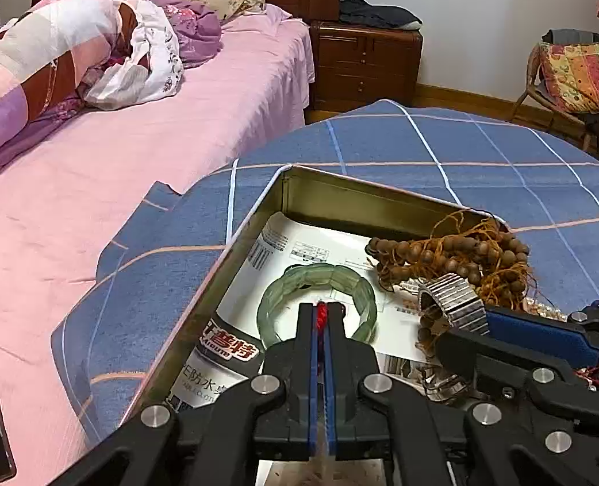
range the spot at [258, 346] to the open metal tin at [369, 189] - 112 mm.
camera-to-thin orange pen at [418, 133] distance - Not in the image.
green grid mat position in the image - Not found.
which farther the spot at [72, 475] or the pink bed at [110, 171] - The pink bed at [110, 171].
